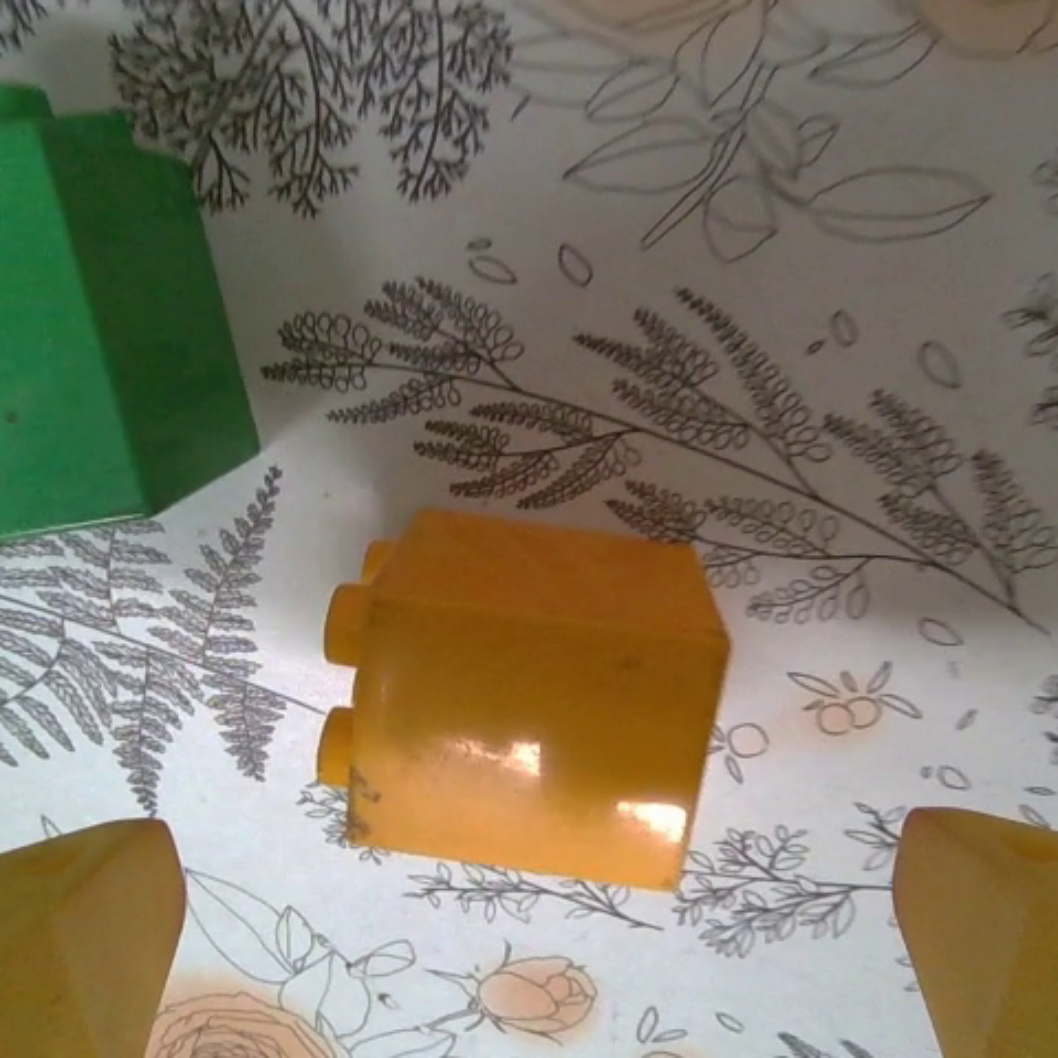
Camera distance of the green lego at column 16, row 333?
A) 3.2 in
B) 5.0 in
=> A
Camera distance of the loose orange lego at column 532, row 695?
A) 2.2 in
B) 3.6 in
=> B
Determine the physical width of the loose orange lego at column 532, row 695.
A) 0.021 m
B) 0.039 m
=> B
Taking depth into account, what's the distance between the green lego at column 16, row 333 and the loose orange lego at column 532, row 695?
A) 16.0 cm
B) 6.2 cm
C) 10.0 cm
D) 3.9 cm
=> B
